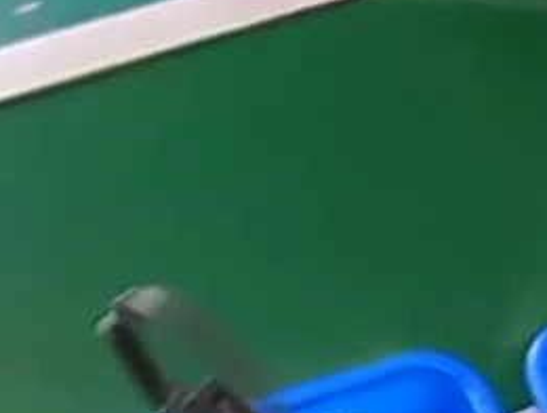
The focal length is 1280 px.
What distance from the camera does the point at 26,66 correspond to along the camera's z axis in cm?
81.3

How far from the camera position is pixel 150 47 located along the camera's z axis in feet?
2.74

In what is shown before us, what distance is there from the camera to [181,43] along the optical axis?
0.84 m

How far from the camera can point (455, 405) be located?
0.61m

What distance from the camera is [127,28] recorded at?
0.83m

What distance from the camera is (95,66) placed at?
829 millimetres

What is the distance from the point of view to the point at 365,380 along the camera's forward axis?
1.987ft

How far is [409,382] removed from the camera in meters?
0.61

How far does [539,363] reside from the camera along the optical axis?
2.057 ft
